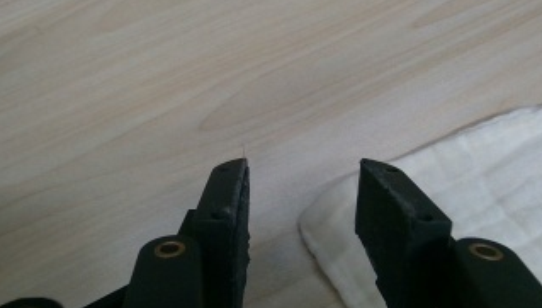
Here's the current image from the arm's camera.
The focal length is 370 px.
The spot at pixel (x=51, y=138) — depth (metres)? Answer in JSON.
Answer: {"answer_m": 0.141}
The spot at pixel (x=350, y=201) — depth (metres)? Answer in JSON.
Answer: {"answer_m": 0.127}
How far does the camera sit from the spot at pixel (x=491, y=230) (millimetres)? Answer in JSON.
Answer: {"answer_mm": 122}
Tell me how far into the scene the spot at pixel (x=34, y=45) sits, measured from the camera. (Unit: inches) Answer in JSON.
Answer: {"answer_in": 6.3}
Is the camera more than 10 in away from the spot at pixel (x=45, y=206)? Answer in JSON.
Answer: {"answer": false}
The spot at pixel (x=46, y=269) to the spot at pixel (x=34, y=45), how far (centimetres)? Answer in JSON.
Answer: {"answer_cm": 9.8}
